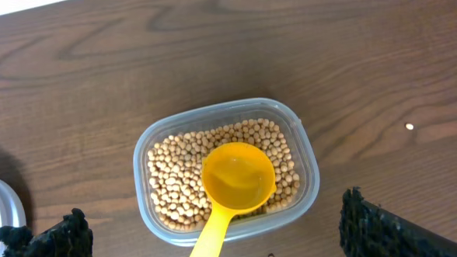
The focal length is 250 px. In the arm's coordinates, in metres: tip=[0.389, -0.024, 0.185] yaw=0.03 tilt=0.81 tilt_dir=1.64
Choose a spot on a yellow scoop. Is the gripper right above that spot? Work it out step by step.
Yellow scoop: at (238, 175)
Going straight down, the gripper lands at: (212, 235)
Gap right in the picture ≈ 0.023 m
Gap up in the picture ≈ 0.052 m
Picture right, in the arm's axes = (cos(yaw), sin(yaw)) = (cos(0.03), sin(0.03)) = (1.000, 0.030)
Picture up, in the arm's axes = (-sin(yaw), cos(yaw)) = (-0.030, 1.000)
Move = gap right × picture right + gap up × picture up = 0.023 × (1.000, 0.030) + 0.052 × (-0.030, 1.000) = (0.021, 0.053) m
Goal = tip + move = (0.389, -0.024) + (0.021, 0.053) = (0.410, 0.029) m
Length of the move = √(0.021² + 0.053²) = 0.057 m
Lined up (within 0.02 m)? 0.057 ≥ 0.02, so no
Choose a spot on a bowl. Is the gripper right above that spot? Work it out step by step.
Bowl: at (211, 116)
Going straight down, the gripper lands at: (212, 235)
Gap right in the picture ≈ -0.002 m
Gap up in the picture ≈ 0.109 m
Picture right, in the arm's axes = (cos(yaw), sin(yaw)) = (cos(0.03), sin(0.03)) = (1.000, 0.030)
Picture up, in the arm's axes = (-sin(yaw), cos(yaw)) = (-0.030, 1.000)
Move = gap right × picture right + gap up × picture up = -0.002 × (1.000, 0.030) + 0.109 × (-0.030, 1.000) = (-0.005, 0.109) m
Goal = tip + move = (0.389, -0.024) + (-0.005, 0.109) = (0.384, 0.085) m
Length of the move = √((-0.005)² + 0.109²) = 0.109 m
Lined up (within 0.02 m)? 0.109 ≥ 0.02, so no
